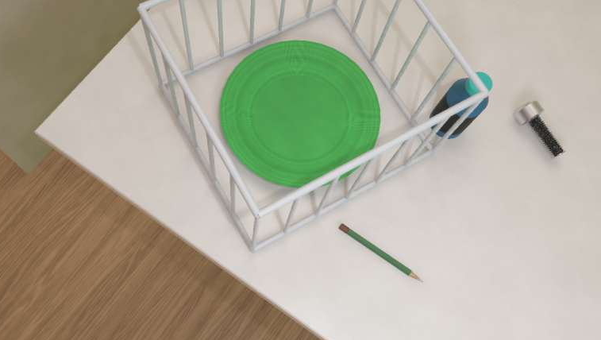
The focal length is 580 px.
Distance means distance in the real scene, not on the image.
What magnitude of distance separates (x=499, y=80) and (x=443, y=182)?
19.1cm

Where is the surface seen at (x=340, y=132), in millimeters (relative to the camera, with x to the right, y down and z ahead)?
(56, -53, 810)

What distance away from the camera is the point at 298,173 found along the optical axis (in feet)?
2.541

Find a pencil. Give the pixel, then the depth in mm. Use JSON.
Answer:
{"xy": [378, 251], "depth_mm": 757}

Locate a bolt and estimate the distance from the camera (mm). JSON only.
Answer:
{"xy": [538, 125], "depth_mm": 824}

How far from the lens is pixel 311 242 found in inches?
29.91

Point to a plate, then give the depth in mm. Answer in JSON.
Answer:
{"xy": [298, 112], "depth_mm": 813}

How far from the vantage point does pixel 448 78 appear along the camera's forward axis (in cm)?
86.1

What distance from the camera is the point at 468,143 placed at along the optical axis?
83.0 cm

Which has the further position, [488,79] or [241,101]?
[241,101]

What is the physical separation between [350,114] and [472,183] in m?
0.195

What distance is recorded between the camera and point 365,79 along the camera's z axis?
32.40 inches

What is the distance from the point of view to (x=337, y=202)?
2.529 ft

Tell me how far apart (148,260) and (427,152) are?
0.917m

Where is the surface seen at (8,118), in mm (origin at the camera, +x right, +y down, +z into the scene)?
(-661, -116, 1295)

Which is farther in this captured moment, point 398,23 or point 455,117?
point 398,23

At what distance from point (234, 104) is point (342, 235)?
0.761 feet

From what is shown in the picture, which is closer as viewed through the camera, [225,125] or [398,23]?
[225,125]

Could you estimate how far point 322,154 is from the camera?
79.6 cm

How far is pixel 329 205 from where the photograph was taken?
0.769 meters
